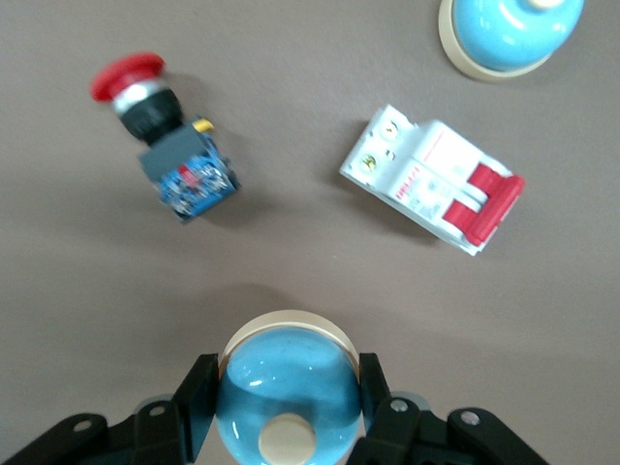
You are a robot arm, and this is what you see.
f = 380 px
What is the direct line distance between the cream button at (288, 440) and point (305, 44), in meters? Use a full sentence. Measured in 3D, the distance from the cream button at (288, 440) to point (305, 44) is 0.185 metres.
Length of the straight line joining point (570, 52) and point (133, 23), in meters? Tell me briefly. Straight-line distance, point (570, 52) to point (133, 23): 0.235 metres.
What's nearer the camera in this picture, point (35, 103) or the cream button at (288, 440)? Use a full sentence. Of the two, point (35, 103) and the cream button at (288, 440), the one nearest the camera is the cream button at (288, 440).
